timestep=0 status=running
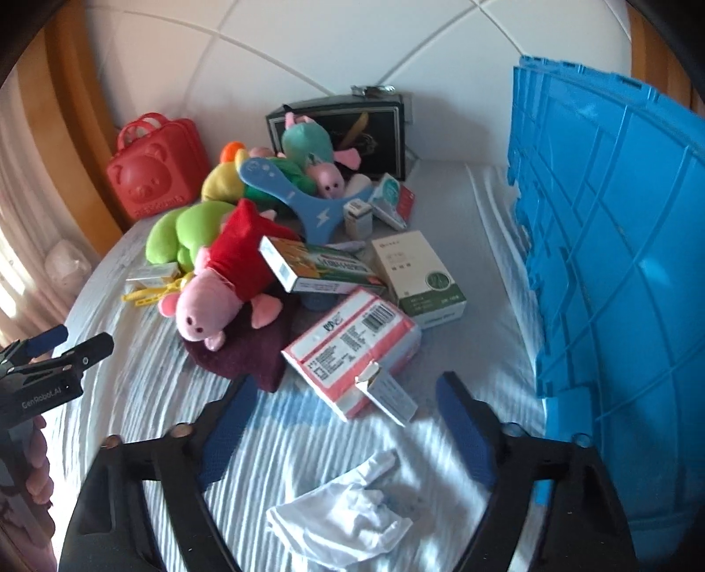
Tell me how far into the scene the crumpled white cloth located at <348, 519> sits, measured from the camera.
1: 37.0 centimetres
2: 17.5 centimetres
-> 2
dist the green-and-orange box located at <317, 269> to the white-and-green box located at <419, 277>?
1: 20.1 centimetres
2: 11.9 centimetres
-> 2
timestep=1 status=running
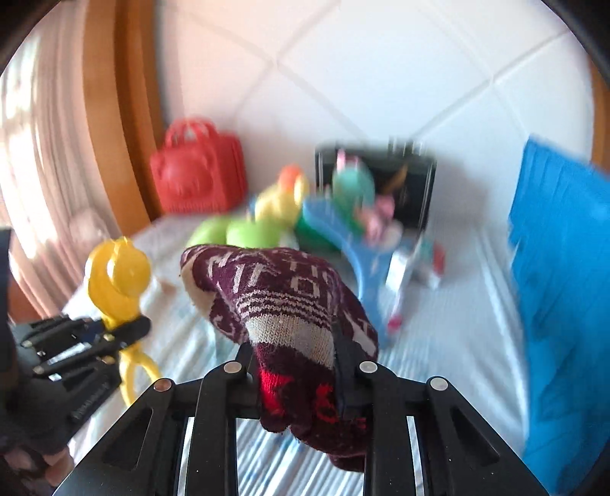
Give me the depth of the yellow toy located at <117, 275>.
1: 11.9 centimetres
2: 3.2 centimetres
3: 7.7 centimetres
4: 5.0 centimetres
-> 1
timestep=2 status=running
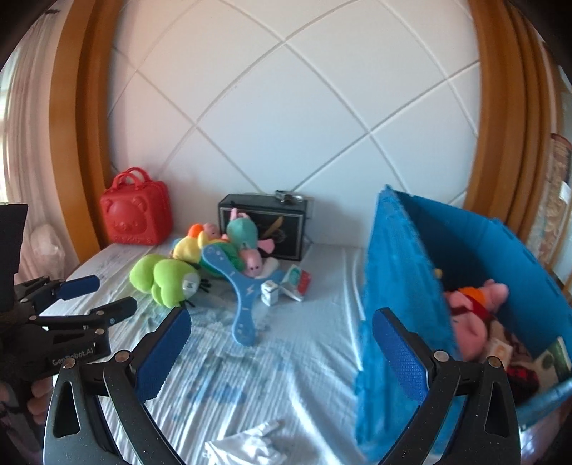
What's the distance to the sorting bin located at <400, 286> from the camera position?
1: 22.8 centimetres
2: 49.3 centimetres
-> 1
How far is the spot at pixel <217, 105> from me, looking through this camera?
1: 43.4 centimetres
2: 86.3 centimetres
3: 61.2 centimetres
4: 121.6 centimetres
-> 3
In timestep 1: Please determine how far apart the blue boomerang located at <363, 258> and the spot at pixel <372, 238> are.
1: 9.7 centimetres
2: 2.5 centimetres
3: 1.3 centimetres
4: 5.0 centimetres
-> 4
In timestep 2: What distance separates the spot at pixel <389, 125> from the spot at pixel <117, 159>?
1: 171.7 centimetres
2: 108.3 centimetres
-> 2
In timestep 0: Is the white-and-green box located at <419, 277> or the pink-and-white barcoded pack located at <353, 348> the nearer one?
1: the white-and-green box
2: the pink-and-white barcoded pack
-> 2
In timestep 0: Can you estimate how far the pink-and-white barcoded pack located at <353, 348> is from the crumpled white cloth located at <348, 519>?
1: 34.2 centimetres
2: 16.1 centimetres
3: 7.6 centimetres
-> 2
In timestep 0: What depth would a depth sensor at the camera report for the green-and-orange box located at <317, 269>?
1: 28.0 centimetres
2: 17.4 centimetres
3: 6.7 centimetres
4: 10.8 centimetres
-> 1
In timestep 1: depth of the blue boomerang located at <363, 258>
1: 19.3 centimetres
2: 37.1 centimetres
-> 2
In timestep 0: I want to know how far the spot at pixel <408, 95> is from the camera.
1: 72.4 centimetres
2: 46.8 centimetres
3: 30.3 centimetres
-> 2
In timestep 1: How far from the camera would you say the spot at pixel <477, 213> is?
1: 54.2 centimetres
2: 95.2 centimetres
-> 1
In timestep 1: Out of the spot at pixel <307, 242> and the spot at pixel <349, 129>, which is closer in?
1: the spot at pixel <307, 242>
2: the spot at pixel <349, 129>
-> 1
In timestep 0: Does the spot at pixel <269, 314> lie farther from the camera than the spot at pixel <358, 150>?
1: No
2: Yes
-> 1
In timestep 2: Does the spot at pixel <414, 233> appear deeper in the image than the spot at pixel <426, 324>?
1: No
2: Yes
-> 2
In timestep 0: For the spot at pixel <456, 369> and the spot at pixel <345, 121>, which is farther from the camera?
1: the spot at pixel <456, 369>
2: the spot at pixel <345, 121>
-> 2
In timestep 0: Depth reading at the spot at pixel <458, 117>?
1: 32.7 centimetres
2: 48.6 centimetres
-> 2
